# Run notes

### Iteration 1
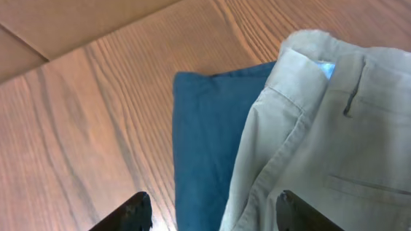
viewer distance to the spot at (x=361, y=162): 22.9 centimeters
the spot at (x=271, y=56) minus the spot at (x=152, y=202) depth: 4.7 centimeters
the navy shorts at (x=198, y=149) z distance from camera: 26.8 centimeters
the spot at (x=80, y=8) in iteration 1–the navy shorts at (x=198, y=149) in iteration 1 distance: 22.7 centimeters

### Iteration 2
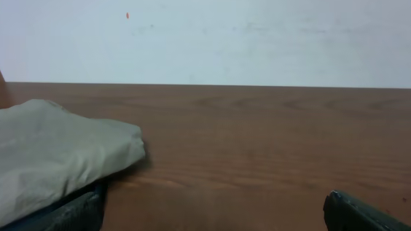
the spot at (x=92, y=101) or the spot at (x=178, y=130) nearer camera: the spot at (x=178, y=130)
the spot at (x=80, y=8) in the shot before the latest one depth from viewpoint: 29.9 centimeters
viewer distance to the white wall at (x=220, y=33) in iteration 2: 55.5 centimeters
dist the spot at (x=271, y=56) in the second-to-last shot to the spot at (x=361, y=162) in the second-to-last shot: 15.9 centimeters
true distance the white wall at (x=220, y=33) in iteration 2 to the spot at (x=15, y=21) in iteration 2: 48.1 centimeters
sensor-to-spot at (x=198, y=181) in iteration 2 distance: 32.6 centimeters
